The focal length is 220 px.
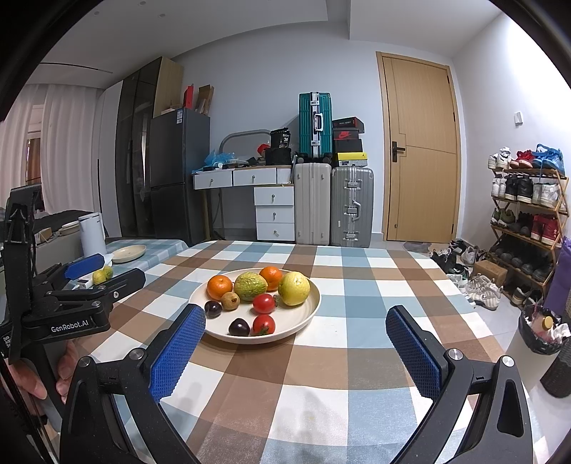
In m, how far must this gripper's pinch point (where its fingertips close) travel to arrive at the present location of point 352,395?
0.13

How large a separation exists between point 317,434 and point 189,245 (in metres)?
2.24

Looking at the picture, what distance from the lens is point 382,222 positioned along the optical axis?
87.89 inches

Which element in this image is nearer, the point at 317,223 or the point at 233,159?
the point at 317,223

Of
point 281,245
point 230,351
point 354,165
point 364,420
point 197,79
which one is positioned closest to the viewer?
point 364,420

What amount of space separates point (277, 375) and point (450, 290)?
358mm

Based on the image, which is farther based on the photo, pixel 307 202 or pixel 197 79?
pixel 197 79

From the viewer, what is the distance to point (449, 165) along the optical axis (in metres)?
1.88

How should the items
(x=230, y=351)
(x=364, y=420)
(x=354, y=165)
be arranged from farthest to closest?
(x=354, y=165) > (x=230, y=351) > (x=364, y=420)

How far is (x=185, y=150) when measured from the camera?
1789mm

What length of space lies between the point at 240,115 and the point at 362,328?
8.219ft

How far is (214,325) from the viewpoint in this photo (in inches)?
10.82

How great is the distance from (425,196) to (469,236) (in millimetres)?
700

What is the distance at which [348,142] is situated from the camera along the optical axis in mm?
1708

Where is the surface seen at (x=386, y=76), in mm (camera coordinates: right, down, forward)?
(982, -1854, 1691)

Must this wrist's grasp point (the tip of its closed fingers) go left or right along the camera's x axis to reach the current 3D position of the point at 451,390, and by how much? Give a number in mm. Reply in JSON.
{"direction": "right", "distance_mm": 48}

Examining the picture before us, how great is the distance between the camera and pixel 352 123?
1681 mm

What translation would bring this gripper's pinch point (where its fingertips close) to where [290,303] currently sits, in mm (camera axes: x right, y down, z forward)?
(-9, 47, 185)

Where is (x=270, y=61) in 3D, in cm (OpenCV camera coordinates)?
(-28.9, -211.9, 182.2)

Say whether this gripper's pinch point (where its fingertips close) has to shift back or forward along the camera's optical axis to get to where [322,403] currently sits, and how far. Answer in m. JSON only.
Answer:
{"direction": "forward", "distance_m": 0.037}

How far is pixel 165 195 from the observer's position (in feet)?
6.38

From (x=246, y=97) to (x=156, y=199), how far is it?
151.2 cm

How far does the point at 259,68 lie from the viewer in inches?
73.49

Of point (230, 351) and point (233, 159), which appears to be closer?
point (230, 351)

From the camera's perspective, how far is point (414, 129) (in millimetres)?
1841

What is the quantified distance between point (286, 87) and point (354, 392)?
256.0 centimetres

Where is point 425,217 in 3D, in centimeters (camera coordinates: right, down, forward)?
(144.9, -32.9, 212.3)
